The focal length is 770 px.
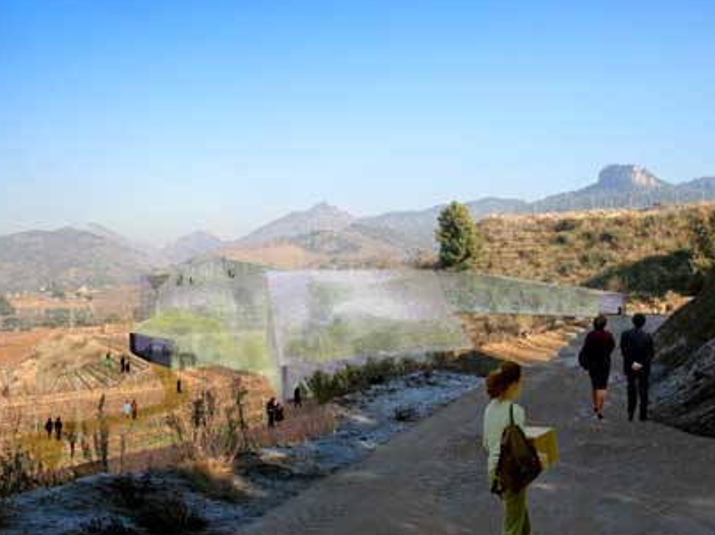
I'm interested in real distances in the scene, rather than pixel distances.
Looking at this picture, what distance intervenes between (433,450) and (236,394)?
4072mm

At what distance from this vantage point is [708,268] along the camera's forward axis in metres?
37.7

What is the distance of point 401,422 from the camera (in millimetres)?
13450

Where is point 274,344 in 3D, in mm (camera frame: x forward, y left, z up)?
(23611, 2627, -2416)

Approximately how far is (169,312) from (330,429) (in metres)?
17.1

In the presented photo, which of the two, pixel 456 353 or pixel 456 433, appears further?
pixel 456 353

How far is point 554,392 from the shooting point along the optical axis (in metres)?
14.9

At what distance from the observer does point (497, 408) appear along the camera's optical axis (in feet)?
17.9

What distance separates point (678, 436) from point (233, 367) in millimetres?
19691

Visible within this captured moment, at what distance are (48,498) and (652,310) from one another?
99.1 feet

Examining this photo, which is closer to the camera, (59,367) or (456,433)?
(456,433)

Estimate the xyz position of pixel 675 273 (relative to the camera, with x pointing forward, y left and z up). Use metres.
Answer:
(42.06, -16.63, -0.39)

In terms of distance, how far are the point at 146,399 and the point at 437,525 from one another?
146 ft

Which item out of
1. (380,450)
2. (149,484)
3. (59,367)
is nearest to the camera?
(149,484)

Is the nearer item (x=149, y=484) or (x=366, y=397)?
(x=149, y=484)

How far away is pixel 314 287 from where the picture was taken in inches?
969

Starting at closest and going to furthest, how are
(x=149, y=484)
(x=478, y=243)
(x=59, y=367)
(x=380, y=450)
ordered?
(x=149, y=484)
(x=380, y=450)
(x=478, y=243)
(x=59, y=367)

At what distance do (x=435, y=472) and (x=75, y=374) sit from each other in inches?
2537

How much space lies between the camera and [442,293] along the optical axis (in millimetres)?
28745

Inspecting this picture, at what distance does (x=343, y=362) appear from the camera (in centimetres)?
2317

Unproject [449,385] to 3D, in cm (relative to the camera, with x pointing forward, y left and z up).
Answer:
(1742, -205, -268)

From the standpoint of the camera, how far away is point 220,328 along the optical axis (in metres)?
26.4

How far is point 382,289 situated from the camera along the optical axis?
2563 centimetres
